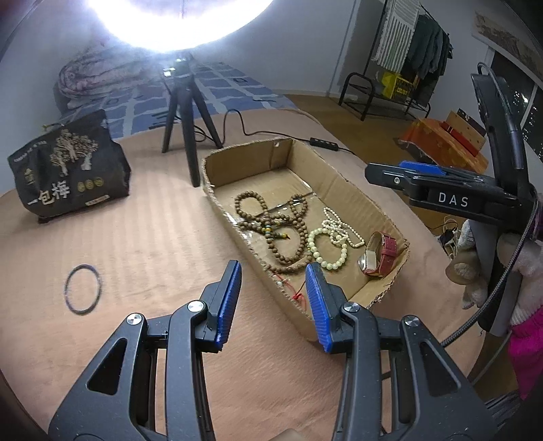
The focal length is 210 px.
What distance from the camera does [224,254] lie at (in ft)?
0.816

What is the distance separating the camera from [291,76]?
1559 mm

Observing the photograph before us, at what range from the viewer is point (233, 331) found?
0.190m

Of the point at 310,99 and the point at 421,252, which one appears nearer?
the point at 421,252

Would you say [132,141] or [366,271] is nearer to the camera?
[366,271]

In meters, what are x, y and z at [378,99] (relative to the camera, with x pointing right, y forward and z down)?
(1.248, 1.949, -1.338)

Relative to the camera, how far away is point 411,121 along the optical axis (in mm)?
2081

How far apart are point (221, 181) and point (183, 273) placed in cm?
14.9

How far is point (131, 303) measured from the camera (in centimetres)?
18.4

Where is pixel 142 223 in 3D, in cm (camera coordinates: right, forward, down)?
(-18.5, 25.6, 1.4)

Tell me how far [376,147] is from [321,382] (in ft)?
4.748

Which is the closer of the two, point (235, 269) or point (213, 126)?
point (235, 269)

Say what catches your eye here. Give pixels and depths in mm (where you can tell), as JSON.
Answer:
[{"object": "red-strap watch", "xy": [379, 255]}, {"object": "dark ring bangle", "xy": [82, 289]}, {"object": "pale bead bracelet", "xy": [327, 249]}, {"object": "black snack bag", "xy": [68, 173]}, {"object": "black tripod", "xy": [184, 119], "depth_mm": 274}, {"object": "shallow cardboard box", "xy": [350, 190], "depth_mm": 285}]

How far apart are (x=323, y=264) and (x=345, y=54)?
7.137 feet

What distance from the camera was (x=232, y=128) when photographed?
459 millimetres

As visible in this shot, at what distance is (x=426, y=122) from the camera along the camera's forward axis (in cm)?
115.7

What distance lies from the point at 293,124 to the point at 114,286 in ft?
1.715

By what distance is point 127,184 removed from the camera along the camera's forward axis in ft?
0.953
